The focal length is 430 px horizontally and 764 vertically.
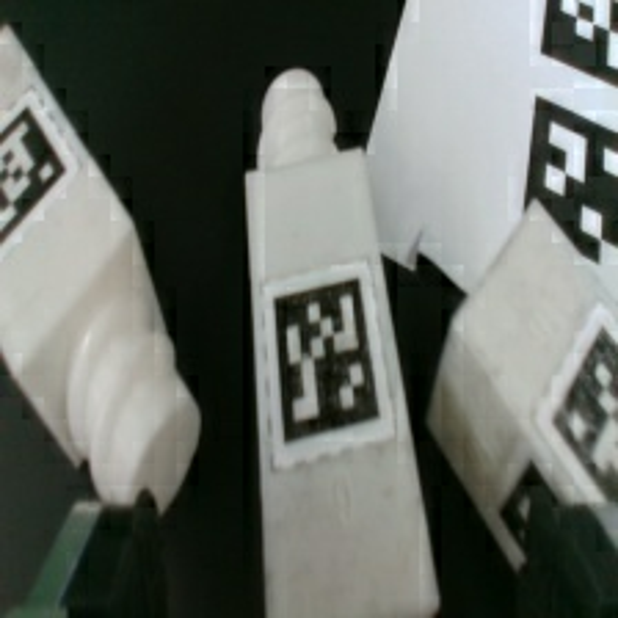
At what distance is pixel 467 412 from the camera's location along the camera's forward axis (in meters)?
0.10

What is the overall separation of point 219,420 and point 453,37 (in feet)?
0.40

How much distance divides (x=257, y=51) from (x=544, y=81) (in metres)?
0.11

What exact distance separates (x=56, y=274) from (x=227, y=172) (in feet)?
0.20

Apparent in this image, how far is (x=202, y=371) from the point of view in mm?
125

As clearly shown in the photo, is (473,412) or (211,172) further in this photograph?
(211,172)

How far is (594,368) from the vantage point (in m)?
0.09

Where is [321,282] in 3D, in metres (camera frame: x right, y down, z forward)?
(0.002, -0.003, 0.098)

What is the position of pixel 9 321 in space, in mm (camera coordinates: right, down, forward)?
(-67, 2, 96)

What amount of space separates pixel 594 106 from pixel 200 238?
14.1cm

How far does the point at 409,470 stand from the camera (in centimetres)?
8.4

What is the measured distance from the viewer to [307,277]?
0.10m

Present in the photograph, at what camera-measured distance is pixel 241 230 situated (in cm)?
14.1

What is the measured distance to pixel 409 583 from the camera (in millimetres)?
77

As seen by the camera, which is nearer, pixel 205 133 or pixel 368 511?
pixel 368 511

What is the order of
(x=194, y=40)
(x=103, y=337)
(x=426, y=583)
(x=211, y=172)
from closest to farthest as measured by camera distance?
(x=426, y=583)
(x=103, y=337)
(x=211, y=172)
(x=194, y=40)

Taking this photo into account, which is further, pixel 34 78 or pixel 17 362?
pixel 34 78

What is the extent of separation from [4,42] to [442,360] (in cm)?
13.0

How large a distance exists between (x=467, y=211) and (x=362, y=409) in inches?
2.90

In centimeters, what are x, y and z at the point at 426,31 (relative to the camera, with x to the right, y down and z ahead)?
(4.4, -6.0, 17.1)

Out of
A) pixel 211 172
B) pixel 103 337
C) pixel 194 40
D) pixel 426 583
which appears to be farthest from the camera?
pixel 194 40

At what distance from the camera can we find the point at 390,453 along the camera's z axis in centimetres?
8.5

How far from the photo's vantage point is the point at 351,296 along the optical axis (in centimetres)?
9.7
